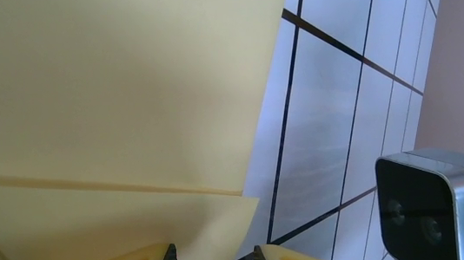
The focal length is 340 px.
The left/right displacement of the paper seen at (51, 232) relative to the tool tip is 3.4 cm to the left.
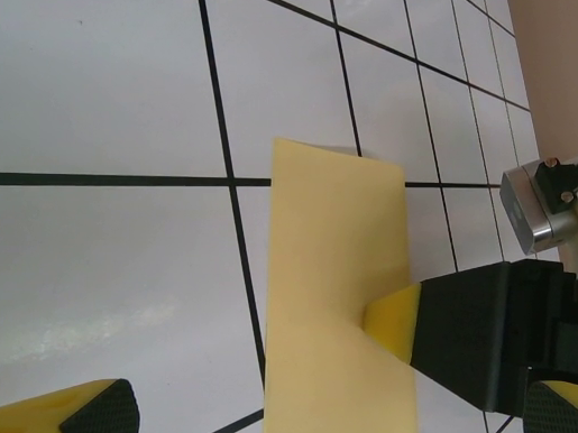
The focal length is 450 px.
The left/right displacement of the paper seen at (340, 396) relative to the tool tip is 0.6 cm to the right.
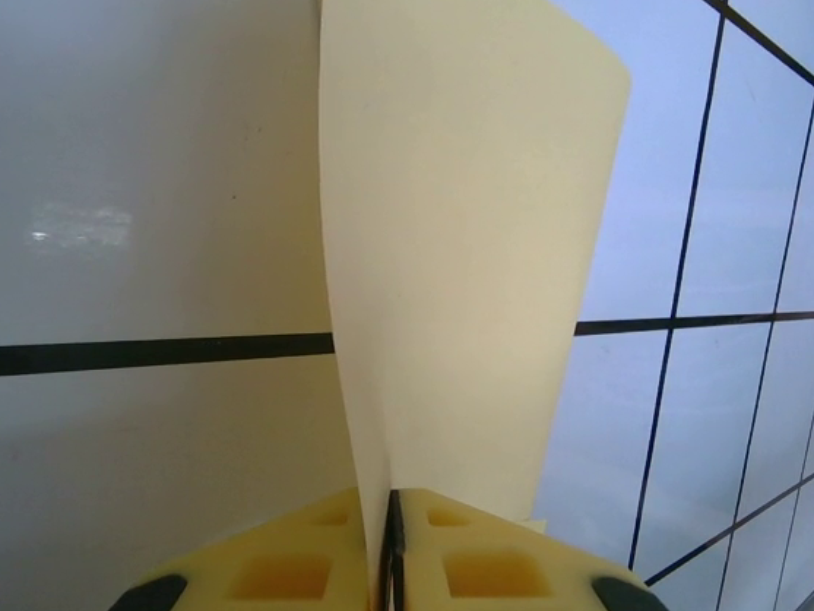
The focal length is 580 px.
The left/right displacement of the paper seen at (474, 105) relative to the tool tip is 1.7 cm to the right.
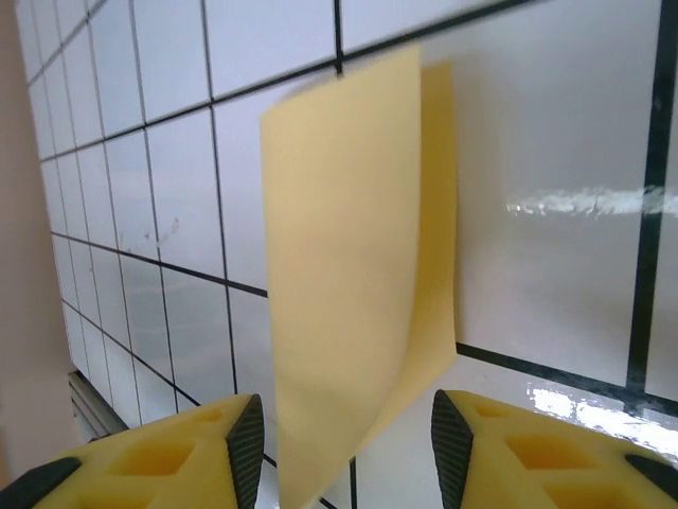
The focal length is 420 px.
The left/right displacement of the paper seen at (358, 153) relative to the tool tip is 0.4 cm to the right.
